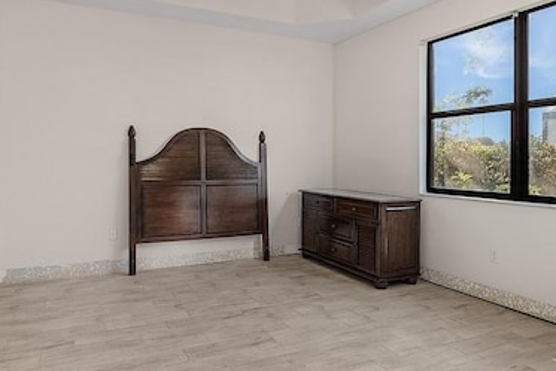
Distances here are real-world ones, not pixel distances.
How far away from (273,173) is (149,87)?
1.77m

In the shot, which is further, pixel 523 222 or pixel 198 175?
pixel 198 175

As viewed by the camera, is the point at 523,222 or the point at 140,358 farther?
the point at 523,222

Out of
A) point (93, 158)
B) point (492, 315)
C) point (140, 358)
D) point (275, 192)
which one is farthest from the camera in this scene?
point (275, 192)

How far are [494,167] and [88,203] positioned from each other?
12.5ft

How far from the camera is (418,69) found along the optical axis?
4.38 meters

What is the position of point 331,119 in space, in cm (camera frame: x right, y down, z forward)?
(68, -86, 563)

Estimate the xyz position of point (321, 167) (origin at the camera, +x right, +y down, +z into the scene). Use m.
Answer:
(0.54, -0.24, 5.59)

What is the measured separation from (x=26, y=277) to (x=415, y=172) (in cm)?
392

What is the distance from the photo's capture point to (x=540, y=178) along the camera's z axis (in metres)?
3.48

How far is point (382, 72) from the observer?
15.8ft

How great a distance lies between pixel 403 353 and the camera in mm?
2722

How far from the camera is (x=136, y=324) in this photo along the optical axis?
3.06 meters

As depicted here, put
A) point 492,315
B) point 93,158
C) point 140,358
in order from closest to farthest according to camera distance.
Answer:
point 140,358 < point 492,315 < point 93,158

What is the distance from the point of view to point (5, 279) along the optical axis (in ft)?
12.8

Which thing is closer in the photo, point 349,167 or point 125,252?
point 125,252

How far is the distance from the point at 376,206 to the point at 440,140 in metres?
0.97

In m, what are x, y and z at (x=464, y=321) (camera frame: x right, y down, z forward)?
(1.35, 0.99, 3.29)

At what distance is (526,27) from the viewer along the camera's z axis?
11.6ft

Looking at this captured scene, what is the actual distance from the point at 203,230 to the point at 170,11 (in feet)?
7.60

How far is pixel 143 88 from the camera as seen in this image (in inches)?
175

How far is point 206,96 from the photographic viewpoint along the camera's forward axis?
477 centimetres

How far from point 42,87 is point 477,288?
14.4 ft
